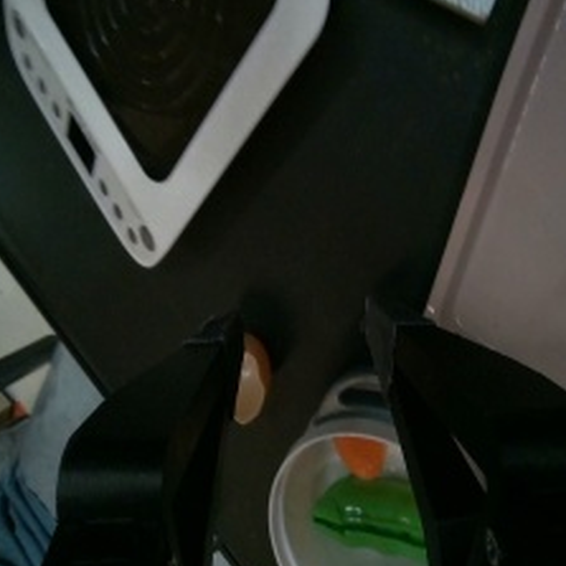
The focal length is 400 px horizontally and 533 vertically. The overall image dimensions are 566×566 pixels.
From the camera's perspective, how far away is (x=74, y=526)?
2.79 inches

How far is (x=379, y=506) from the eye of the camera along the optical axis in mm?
219

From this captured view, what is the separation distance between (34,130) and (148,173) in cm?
13.6

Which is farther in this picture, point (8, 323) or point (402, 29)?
point (8, 323)

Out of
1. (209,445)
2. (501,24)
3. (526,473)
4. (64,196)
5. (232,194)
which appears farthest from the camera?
(64,196)

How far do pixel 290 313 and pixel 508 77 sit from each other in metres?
0.146

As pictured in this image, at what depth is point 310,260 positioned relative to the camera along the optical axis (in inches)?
9.18

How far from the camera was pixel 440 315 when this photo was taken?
205 millimetres

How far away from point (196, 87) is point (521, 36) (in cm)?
14.7

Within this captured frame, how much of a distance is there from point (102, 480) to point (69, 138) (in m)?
0.231

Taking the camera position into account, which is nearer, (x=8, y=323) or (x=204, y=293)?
(x=204, y=293)

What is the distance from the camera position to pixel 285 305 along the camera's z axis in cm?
24.9

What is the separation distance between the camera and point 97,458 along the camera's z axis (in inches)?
2.83

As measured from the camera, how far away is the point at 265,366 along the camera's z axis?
24.2 centimetres

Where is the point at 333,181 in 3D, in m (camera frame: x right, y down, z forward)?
(0.027, -0.041, 0.215)

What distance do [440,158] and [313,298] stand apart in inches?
3.61

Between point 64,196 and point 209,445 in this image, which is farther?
point 64,196

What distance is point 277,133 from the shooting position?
0.725ft

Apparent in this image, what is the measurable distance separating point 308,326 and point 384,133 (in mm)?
96

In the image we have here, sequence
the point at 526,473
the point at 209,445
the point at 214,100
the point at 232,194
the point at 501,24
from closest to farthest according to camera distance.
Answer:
the point at 526,473
the point at 209,445
the point at 501,24
the point at 214,100
the point at 232,194

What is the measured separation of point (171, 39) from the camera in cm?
20.0

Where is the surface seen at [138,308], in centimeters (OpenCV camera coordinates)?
(-10.9, 1.4, 30.2)

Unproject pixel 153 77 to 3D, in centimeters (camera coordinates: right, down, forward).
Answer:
(-6.9, -8.2, 21.0)
